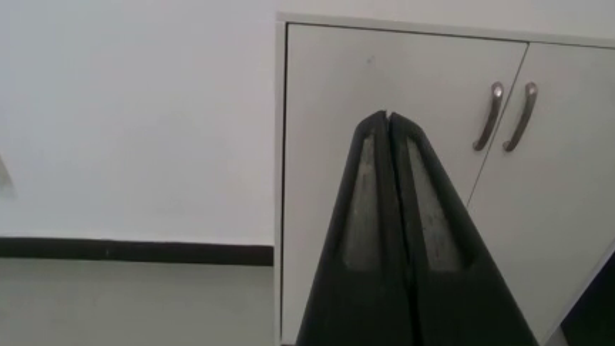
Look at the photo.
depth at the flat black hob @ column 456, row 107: not in frame
